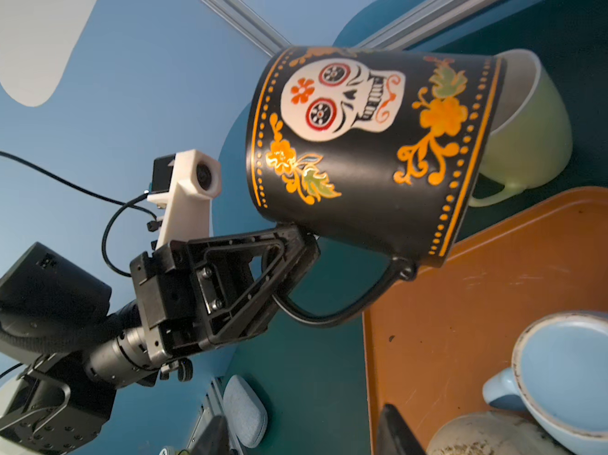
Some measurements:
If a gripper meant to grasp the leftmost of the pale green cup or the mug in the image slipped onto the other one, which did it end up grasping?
the pale green cup
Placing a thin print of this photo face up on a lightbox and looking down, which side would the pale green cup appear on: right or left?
right
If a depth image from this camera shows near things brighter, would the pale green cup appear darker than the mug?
yes
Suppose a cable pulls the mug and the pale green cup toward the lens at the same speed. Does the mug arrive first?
yes
